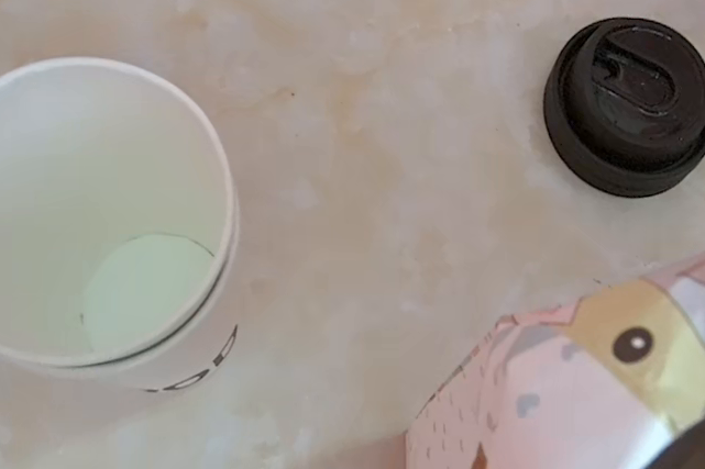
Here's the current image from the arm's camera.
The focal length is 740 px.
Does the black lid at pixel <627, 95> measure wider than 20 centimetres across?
no

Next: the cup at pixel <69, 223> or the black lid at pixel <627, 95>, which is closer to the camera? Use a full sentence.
Comparing how far the cup at pixel <69, 223> and the black lid at pixel <627, 95> are from the camera, the nearer is the cup.

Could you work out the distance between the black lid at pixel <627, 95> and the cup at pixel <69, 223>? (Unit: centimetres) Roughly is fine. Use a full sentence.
Measured point to point, the black lid at pixel <627, 95> and the cup at pixel <69, 223> are 26 centimetres apart.

